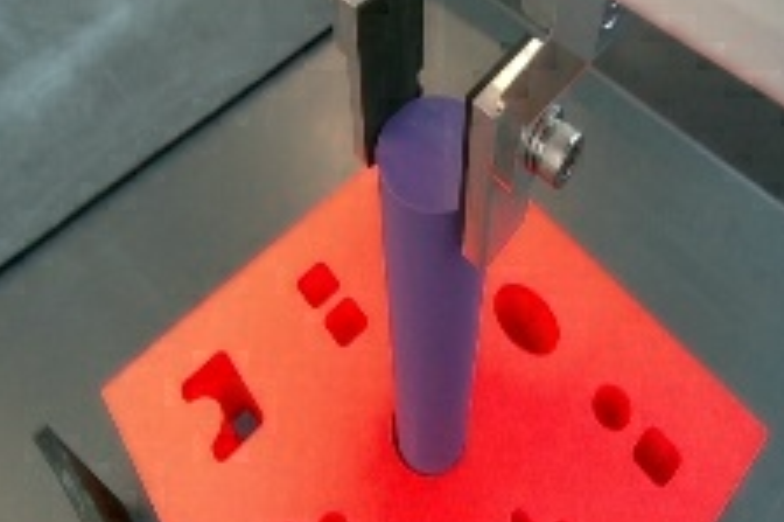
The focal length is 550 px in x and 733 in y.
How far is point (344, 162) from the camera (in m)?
0.393
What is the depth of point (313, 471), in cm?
24.5
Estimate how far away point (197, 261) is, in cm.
35.7
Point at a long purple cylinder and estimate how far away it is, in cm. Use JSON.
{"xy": [432, 289], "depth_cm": 15.3}
